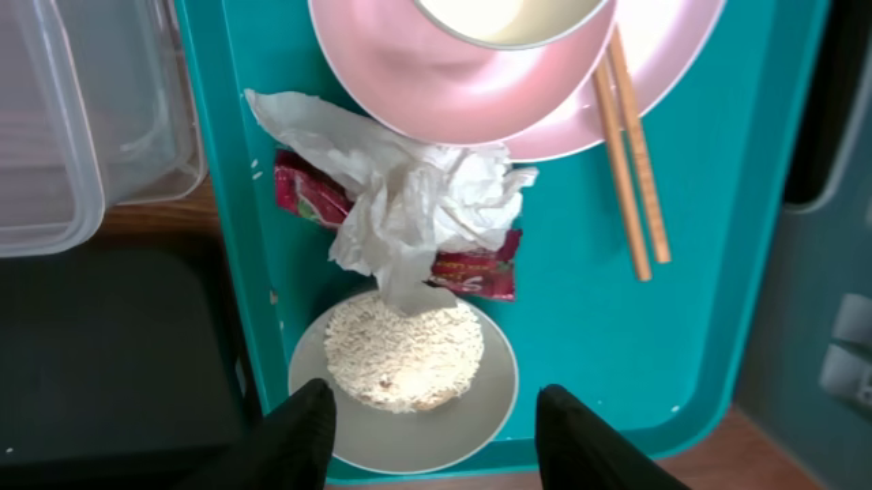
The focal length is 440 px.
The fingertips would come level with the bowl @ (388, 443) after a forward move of 11.4cm.
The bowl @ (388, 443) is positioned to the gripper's left.
